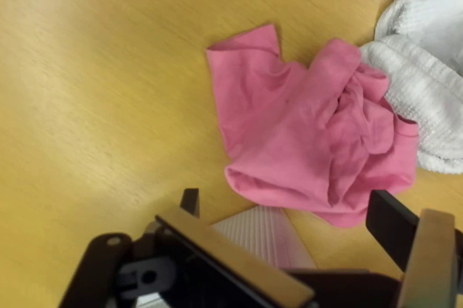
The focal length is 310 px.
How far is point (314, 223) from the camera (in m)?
0.416
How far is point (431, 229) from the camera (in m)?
0.109
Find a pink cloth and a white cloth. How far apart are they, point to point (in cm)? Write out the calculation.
Pink cloth: pixel (320, 143), depth: about 30.9 cm
White cloth: pixel (434, 54), depth: about 30.0 cm
Difference across the image: about 13.6 cm
Depth difference = 30.9 - 30.0 = 0.9 cm
Straight-line distance = sqrt(difference across the image^2 + depth difference^2) = sqrt(13.6^2 + 0.9^2) = 13.6 cm
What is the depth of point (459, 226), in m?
0.396
